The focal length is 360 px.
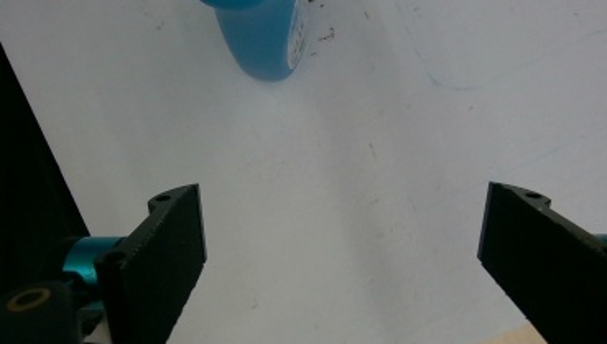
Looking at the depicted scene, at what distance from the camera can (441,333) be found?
11.40 inches

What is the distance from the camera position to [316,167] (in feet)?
0.939

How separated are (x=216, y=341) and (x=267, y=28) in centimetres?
24.5

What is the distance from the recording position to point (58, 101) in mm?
287

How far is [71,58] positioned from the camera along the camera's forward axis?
0.286 meters

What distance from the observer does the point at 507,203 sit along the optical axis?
9.2 centimetres

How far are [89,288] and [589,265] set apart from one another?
0.318 feet

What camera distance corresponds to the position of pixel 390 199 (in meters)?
0.287

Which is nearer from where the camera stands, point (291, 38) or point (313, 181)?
point (291, 38)

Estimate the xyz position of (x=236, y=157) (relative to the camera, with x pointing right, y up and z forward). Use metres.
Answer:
(-0.054, 0.012, 0.287)

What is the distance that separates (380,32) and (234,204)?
0.180m

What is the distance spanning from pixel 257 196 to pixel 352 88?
4.52 inches

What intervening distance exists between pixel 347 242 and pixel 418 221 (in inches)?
2.34

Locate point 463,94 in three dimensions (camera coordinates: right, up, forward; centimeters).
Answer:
(12.7, 6.1, 28.5)

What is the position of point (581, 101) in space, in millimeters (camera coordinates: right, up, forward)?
(222, 57, 285)

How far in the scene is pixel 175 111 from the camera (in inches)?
11.26

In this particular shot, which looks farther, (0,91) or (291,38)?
(0,91)

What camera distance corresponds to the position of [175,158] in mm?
287

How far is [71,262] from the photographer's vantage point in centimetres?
7.3

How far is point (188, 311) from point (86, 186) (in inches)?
5.18
